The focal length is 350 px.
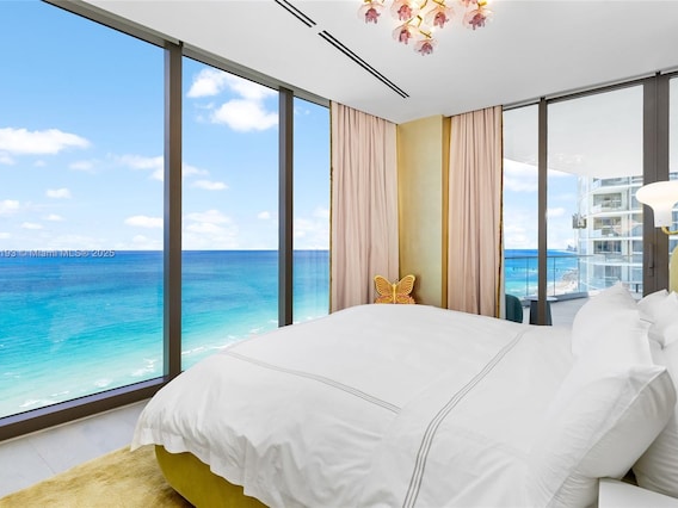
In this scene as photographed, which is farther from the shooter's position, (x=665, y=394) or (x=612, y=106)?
(x=612, y=106)

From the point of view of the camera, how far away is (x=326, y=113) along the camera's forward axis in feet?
13.6

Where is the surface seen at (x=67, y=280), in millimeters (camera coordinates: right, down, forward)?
(-2831, 281, 3684)

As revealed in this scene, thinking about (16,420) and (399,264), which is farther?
(399,264)

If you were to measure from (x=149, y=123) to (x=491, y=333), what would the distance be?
184 inches

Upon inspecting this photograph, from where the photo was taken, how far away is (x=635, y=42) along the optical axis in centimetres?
243

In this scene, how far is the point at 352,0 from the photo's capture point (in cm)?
204

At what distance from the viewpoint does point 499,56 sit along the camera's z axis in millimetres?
2629

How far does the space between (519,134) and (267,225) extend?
3.71m

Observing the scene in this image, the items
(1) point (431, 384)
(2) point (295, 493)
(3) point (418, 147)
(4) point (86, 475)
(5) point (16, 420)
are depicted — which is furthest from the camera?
(3) point (418, 147)

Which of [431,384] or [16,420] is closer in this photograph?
[431,384]

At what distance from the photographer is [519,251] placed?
371 centimetres

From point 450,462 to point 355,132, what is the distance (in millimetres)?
3522

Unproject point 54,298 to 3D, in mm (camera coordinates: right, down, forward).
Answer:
(-2628, 415, 3263)

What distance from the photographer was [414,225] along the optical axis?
417cm

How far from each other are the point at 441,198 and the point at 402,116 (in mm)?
1036

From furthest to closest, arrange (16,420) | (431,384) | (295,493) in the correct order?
(16,420) > (431,384) > (295,493)

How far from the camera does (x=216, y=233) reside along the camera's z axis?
552 centimetres

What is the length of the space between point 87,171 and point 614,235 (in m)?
5.28

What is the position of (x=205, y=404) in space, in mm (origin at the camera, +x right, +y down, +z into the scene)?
(-487, 554, 1287)

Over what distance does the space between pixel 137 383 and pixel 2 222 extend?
149 centimetres

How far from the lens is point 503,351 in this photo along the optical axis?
159 cm

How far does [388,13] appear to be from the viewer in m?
2.20
